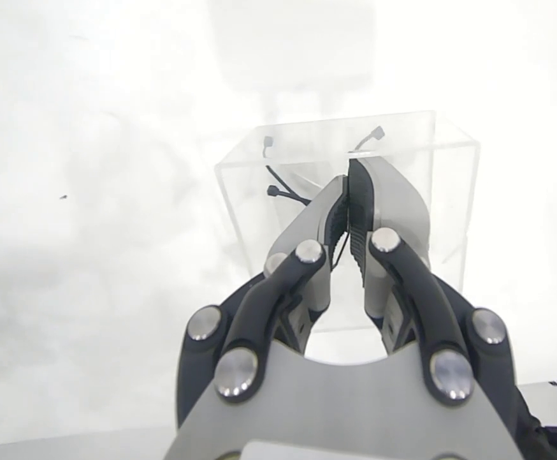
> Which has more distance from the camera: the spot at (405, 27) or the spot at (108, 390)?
In terms of distance to the camera, between the spot at (108, 390) and the spot at (405, 27) the larger belongs to the spot at (108, 390).
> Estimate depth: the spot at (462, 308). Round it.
The estimated depth of the spot at (462, 308) from the camera is 3 in.
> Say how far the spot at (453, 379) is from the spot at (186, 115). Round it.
Taking depth into account, the spot at (453, 379) and the spot at (186, 115) are 5 in apart.
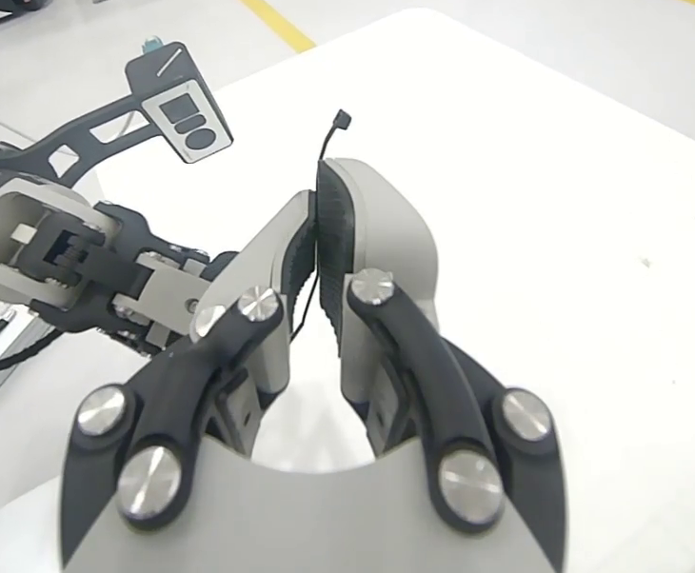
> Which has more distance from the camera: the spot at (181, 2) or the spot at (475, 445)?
In terms of distance to the camera, between the spot at (475, 445) and the spot at (181, 2) the larger belongs to the spot at (181, 2).
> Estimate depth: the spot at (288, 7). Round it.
The estimated depth of the spot at (288, 7) from the camera is 77 in.
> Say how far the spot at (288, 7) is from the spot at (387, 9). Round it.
Taking depth into account, the spot at (288, 7) and the spot at (387, 9) are 21 in apart.
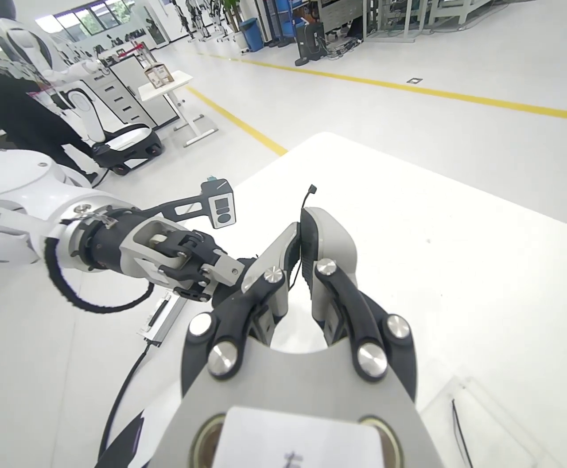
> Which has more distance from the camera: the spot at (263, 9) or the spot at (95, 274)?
In terms of distance to the camera, between the spot at (95, 274) and the spot at (263, 9) the larger belongs to the spot at (263, 9).
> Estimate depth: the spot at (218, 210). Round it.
The estimated depth of the spot at (218, 210) from the camera is 10 in.
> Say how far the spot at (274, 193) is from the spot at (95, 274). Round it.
Taking depth into account, the spot at (274, 193) and the spot at (95, 274) are 76 in apart.
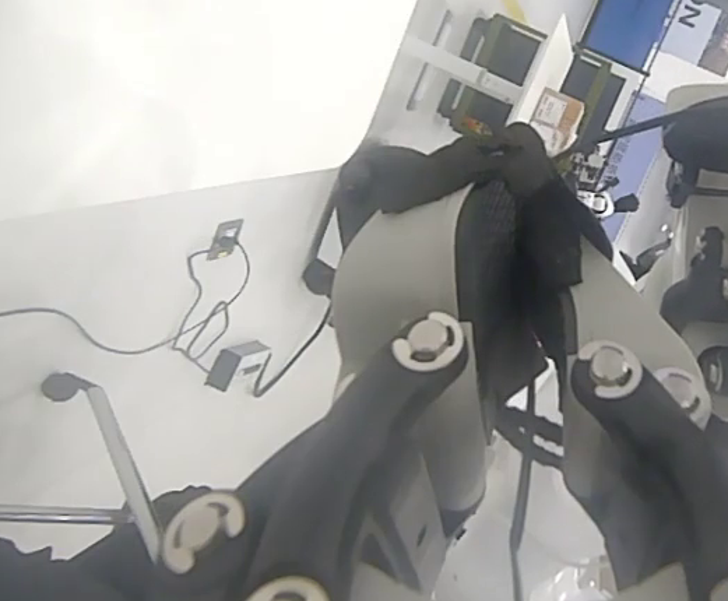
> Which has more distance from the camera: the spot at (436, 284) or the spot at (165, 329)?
In terms of distance to the camera, between the spot at (165, 329) and the spot at (436, 284) the larger belongs to the spot at (165, 329).
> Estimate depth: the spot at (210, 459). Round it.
The estimated depth of the spot at (210, 459) from the camera is 105 in.
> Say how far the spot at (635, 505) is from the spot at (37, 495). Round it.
Taking depth into account, the spot at (635, 505) and the spot at (37, 495) are 76 in apart.
